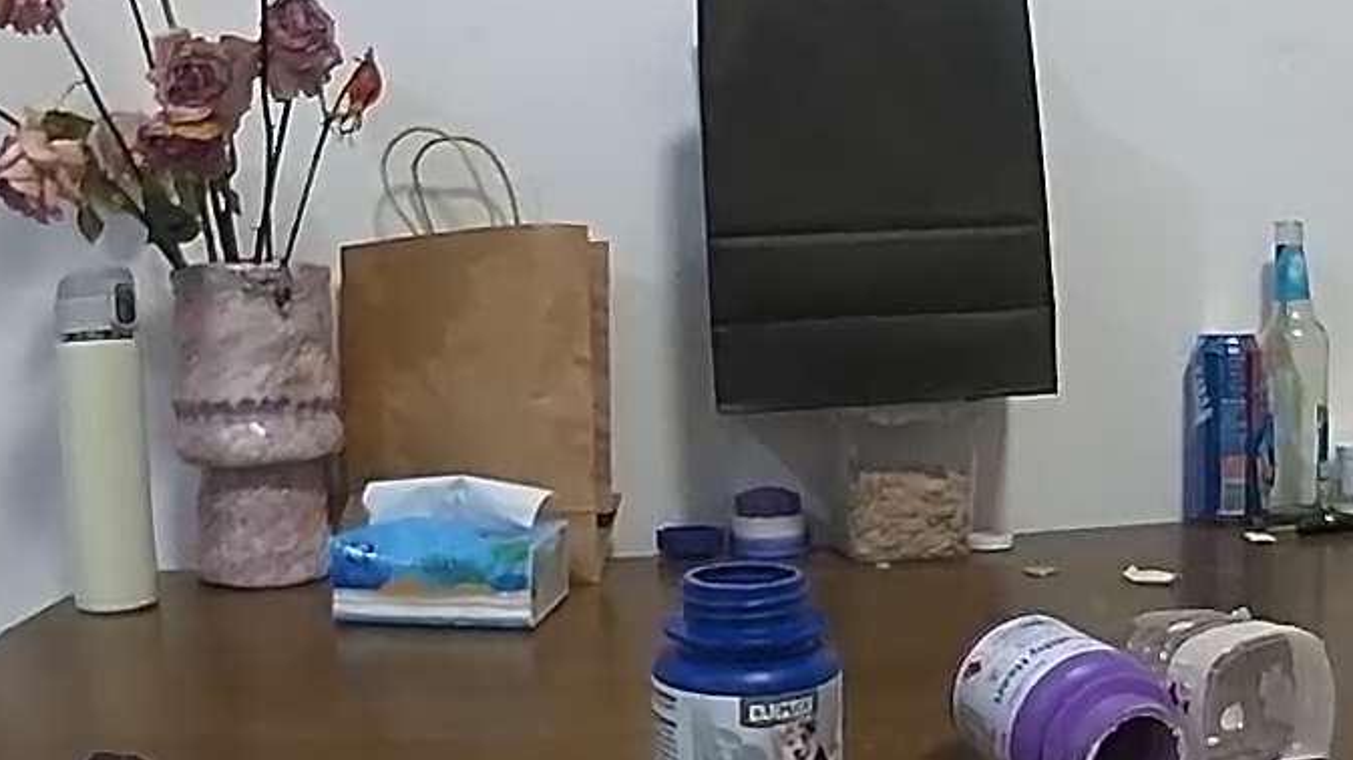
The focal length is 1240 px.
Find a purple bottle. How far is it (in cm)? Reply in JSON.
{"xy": [1068, 718], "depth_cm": 39.7}
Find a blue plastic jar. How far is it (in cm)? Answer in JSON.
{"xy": [742, 690], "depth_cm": 38.0}
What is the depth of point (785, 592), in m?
0.398
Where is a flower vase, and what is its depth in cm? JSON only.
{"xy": [252, 383], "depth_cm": 84.1}
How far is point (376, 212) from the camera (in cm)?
95.7
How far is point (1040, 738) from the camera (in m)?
0.404
